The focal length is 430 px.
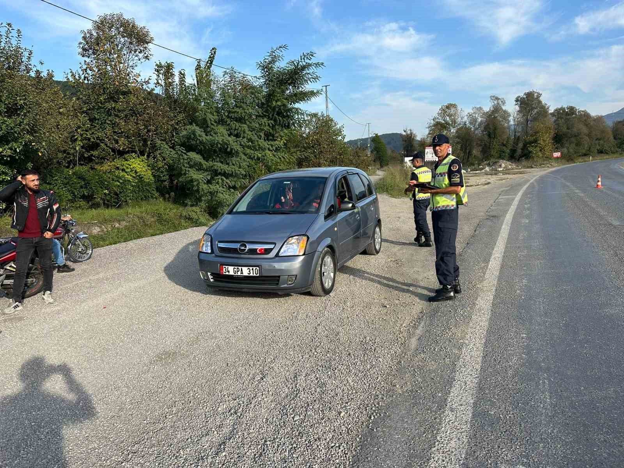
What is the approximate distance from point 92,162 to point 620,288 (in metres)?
14.6

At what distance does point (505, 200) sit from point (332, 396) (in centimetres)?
1642

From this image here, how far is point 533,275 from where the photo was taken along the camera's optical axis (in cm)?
617

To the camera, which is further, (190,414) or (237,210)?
(237,210)

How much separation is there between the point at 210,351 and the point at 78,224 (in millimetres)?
8151

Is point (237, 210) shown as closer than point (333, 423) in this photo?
No

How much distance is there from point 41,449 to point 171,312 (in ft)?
8.25

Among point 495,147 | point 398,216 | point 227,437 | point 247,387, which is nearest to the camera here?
point 227,437

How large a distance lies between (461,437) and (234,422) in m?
1.51

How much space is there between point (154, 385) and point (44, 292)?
323 centimetres

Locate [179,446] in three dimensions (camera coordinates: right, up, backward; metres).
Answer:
(-0.85, -1.37, -2.79)

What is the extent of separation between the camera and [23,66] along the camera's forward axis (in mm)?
12297

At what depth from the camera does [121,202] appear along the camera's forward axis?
13727mm

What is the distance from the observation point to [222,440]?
112 inches

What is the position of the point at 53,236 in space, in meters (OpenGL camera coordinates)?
(-3.67, -0.04, -6.16)

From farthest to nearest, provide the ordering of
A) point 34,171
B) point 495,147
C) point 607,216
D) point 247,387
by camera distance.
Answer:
point 495,147 > point 607,216 > point 34,171 > point 247,387

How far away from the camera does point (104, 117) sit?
14.1m

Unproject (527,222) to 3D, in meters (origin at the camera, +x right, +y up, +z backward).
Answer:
(5.53, 0.31, -11.12)

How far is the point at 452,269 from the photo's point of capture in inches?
210

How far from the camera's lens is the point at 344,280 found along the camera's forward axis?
645 centimetres

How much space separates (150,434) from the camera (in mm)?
2934

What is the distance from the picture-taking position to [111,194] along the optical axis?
44.0 feet

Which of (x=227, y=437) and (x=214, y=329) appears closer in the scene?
(x=227, y=437)
